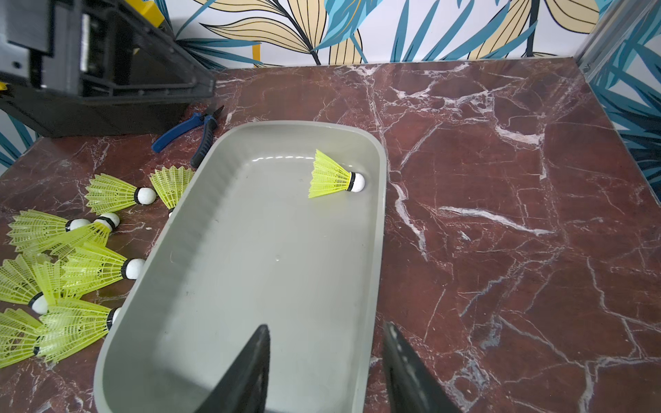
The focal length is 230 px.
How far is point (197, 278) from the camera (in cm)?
31.3
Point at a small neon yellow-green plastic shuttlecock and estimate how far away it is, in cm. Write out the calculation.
Location: (76, 321)
Opposite edges: (60, 300), (86, 345)
Span in the image = sqrt((86 - 60)**2 + (345 - 300)**2) = 52 px
Actual span ~ 6.3 cm
Distance = focal length * actual span / span in the image = 230 * 6.3 / 52 = 27.9 cm
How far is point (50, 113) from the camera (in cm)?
44.9
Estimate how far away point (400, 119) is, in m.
0.409
